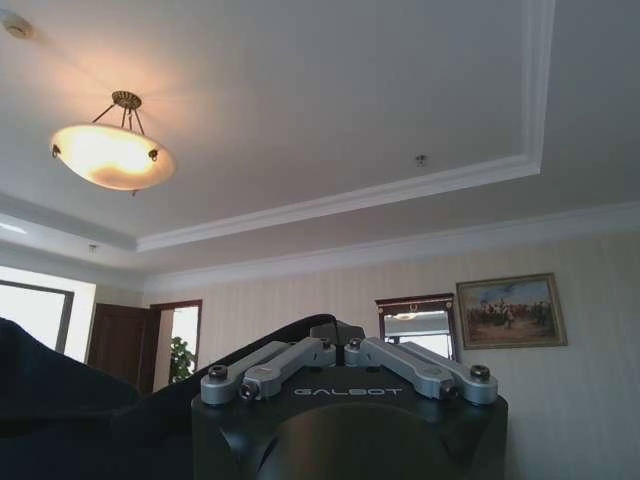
Is the spot at pixel (397,228) less than 2.5 meters away from where the picture was taken? Answer yes or no.
No.

How much is the distance from the spot at pixel (602,121) to the spot at pixel (141,175)? (Unit: m)
Roughly 2.43 meters.

Checking: how far is the spot at pixel (348,84) from my camera right now? (Unit: m)
Roughly 1.98 meters.

What is the true 3D distance from the spot at pixel (121,93) to the spot at pixel (326,175)? (Unit: m)
Roughly 1.43 meters.

What's the range from the camera to the spot at pixel (562,178)? (Unit: m)
Roughly 2.71 meters.

Please tell me the depth of the spot at pixel (602,121) as seen from the camera. (Unit: m)
Roughly 2.09 meters.

So how far is the spot at pixel (397,228) from the spot at pixel (348,84)? (Unit: m)
Roughly 1.90 meters.

Need to know how much deeper the spot at pixel (326,175) is than the spot at pixel (141,175). (Unit: m)
Roughly 0.97 meters.

